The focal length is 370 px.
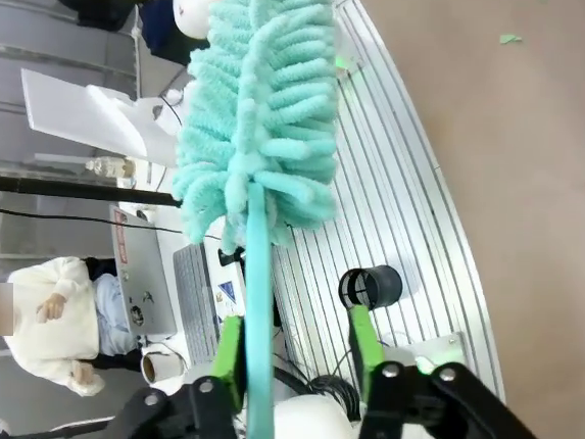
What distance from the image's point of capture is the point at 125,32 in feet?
10.854

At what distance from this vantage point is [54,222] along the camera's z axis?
2.179m

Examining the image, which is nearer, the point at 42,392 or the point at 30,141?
the point at 42,392

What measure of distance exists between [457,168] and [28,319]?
1492 millimetres

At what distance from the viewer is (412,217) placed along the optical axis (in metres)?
0.667

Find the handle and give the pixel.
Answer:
(257, 306)

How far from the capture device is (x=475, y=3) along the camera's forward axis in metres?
0.447

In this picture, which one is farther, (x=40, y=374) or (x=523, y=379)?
(x=40, y=374)

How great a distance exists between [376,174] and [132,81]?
11.160 feet

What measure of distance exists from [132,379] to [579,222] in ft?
7.727

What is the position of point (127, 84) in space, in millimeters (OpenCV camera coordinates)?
(-1643, -1349, 3250)

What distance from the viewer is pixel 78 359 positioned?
4.179 feet

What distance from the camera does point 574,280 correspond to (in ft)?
1.181

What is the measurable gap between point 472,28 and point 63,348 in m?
1.609

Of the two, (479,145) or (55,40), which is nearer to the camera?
(479,145)

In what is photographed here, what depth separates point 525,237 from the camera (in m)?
0.409

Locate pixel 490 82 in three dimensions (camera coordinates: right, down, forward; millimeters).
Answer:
(278, -192, 441)

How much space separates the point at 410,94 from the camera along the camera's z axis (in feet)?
1.726
